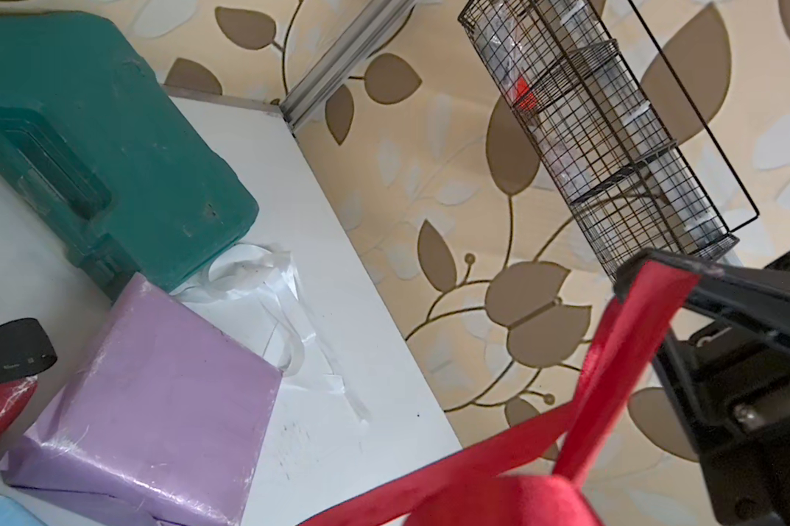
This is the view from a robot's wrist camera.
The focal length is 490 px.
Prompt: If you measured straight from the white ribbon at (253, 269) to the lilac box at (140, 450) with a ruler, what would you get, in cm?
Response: 26.8 cm

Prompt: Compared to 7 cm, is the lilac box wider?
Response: yes

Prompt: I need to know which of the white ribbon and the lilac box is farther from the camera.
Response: the white ribbon

